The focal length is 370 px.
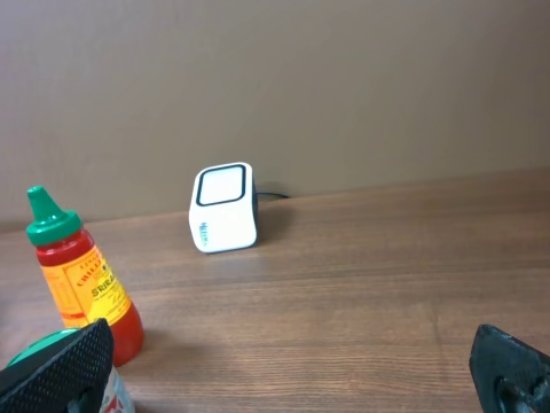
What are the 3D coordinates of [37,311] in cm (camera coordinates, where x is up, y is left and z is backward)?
(-13.4, 30.3, -48.6)

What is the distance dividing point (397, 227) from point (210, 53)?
1.224ft

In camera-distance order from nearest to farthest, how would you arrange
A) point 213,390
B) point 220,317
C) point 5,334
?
point 213,390
point 220,317
point 5,334

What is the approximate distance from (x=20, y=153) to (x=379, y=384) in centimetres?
71.7

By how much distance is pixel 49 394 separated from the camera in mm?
73

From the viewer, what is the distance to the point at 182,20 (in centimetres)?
54.6

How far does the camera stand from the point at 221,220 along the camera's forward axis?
1.660 feet

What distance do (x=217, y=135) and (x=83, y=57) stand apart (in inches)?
9.38

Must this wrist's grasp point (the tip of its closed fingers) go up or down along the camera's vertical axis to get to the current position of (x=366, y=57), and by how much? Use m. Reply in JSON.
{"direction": "up", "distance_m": 0.249}

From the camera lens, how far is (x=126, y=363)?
0.367 metres

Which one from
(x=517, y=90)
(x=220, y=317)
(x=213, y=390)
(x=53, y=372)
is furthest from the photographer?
(x=517, y=90)

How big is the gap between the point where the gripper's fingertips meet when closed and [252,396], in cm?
24.0

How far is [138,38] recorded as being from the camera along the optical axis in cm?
56.6

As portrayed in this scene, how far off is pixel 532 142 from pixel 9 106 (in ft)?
2.807

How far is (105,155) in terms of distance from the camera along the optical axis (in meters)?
0.667

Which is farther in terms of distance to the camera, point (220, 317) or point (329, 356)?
point (220, 317)

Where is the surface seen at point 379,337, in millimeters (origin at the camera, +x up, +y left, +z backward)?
(-118, -94, -329)

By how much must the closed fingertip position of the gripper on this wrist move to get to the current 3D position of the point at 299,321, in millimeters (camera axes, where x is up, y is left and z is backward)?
(-80, -21, -274)

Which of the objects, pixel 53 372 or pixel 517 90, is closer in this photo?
pixel 53 372

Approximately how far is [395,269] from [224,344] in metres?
0.202

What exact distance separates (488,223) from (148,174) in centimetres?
54.6

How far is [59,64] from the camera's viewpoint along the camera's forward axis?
0.604 meters

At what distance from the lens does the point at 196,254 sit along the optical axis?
53.6 centimetres

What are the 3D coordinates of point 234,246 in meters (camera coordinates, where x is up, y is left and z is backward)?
(-0.055, 0.056, -0.520)

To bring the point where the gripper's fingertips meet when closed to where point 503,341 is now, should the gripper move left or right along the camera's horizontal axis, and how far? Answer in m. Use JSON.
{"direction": "right", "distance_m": 0.046}

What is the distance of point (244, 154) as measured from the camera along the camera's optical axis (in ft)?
2.057

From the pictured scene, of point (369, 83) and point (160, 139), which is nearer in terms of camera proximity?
point (369, 83)
